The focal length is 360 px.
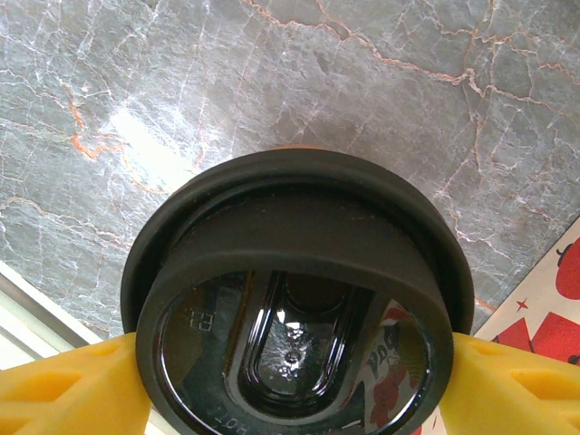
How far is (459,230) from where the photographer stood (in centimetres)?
17.8

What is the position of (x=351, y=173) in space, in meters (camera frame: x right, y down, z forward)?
(0.012, -0.009, 0.076)

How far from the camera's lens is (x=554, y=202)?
0.171m

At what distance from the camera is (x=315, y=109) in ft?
0.520

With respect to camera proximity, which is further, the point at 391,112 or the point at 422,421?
the point at 391,112

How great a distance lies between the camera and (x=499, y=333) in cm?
18.2

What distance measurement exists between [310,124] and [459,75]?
67mm

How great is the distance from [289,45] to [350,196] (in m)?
0.098

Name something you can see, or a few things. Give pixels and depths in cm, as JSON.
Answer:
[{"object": "takeout coffee", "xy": [298, 300], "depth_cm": 8.2}]

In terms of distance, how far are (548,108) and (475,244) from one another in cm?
7.0

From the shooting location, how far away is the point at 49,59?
154 millimetres

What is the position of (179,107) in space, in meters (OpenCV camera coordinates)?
(-0.052, -0.049, 0.160)

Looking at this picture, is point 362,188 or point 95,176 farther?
point 95,176

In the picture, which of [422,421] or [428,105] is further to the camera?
[428,105]

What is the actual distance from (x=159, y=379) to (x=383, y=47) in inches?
5.72

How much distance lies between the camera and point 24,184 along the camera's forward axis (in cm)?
17.6

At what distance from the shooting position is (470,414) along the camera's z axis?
2.87 inches

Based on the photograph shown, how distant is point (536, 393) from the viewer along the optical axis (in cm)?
7.1
